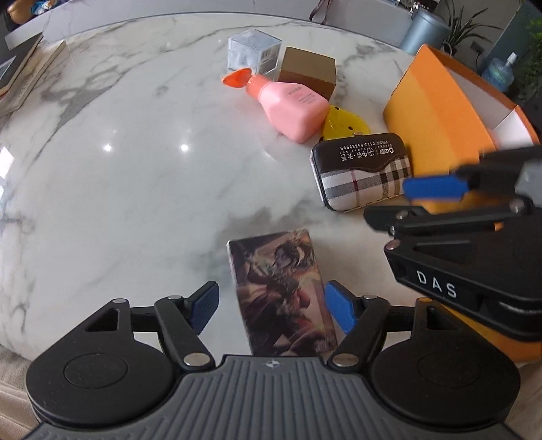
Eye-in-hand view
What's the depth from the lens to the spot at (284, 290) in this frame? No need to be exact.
6 inches.
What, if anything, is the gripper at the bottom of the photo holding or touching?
It doesn't appear to be gripping anything yet, but its open fingers are on either side of a shiny dark brown block.
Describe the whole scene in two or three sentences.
A black gripper with blue fingertips reaches over a pale, marbled tabletop toward a shiny dark brown block. Farther back are several small objects, including a pink item with an orange end, a brown box, a pale cube and something yellow. An orange box stands on the right, partly hidden by a second black gripper or arm.
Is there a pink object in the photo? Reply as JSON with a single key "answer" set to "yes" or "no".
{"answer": "yes"}
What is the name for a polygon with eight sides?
An octagon
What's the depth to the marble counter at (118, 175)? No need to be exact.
I'd estimate 8 inches.
